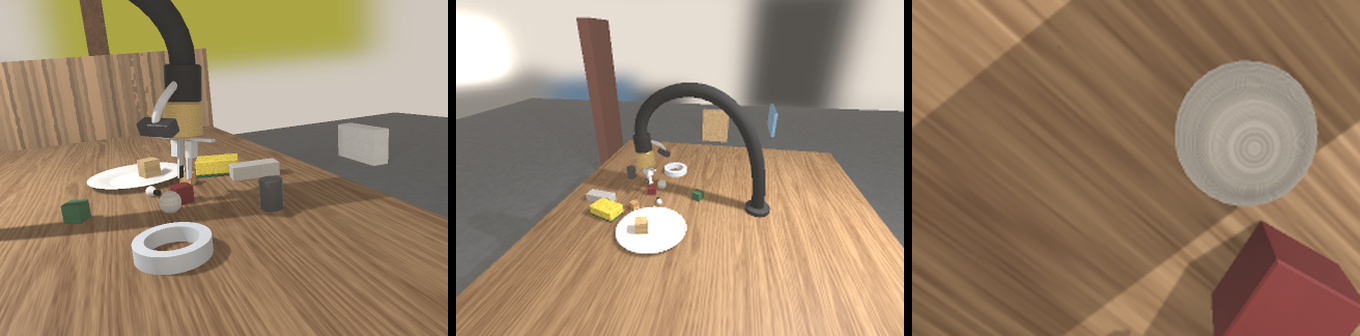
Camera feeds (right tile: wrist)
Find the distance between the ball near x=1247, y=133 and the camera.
approximately 104 mm

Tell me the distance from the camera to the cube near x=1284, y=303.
approximately 118 mm

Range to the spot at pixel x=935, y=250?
approximately 166 mm

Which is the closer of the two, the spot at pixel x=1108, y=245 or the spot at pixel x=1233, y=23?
the spot at pixel x=1233, y=23

